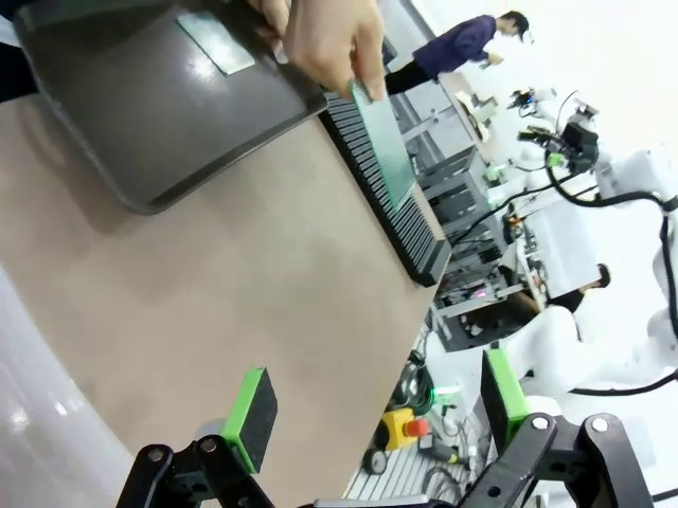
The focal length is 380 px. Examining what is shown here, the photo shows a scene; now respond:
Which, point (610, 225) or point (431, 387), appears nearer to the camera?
point (431, 387)

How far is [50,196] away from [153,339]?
0.170 metres

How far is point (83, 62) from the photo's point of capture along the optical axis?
0.307 m

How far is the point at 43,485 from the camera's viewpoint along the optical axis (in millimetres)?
197

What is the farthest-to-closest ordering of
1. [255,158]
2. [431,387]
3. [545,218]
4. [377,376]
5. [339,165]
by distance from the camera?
1. [545,218]
2. [431,387]
3. [339,165]
4. [377,376]
5. [255,158]

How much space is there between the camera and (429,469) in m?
0.847

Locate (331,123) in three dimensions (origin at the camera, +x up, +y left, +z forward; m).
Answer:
(0.263, 0.016, 0.711)

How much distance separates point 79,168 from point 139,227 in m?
0.089

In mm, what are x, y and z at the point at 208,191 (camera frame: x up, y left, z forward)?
(83, 159, 445)

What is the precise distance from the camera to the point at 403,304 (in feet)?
2.405

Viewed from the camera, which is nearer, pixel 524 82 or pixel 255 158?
pixel 255 158

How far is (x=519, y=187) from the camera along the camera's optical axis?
2294 millimetres

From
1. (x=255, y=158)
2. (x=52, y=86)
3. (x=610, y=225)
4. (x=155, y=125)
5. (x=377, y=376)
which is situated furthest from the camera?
(x=610, y=225)

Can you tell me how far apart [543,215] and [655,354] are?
198.1 centimetres

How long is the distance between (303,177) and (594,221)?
3.620 metres

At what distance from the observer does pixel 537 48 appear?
3.105 metres

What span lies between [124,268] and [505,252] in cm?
250.5

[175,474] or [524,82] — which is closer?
[175,474]

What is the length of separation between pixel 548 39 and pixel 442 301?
9.348 ft

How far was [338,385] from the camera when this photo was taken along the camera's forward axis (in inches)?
20.34

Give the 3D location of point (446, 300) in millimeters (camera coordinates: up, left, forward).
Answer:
(-320, -849, 2959)

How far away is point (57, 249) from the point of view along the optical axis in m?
0.279

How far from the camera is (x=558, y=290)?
2274mm
